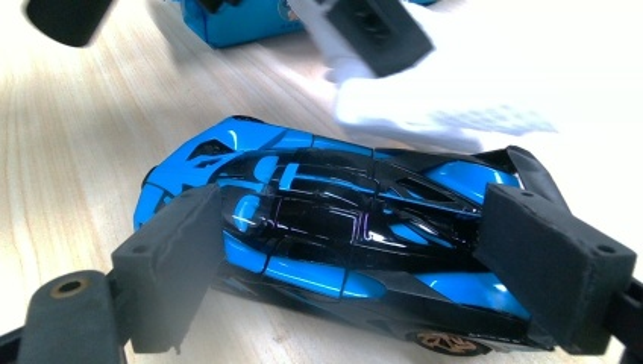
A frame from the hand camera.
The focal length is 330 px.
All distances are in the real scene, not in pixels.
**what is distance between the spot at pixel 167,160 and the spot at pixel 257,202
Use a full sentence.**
The real-world distance between the spot at pixel 167,160 and the spot at pixel 257,202 is approximately 4.8 cm.

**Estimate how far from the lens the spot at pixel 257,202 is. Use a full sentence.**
The camera sees the spot at pixel 257,202 at a depth of 11.2 cm.

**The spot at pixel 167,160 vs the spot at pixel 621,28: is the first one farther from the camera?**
nope

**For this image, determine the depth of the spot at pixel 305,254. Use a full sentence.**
The depth at the spot at pixel 305,254 is 10.1 cm.

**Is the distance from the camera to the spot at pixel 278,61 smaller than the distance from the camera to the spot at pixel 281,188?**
nope

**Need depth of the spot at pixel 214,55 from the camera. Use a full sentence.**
The camera sees the spot at pixel 214,55 at a depth of 21.7 cm.

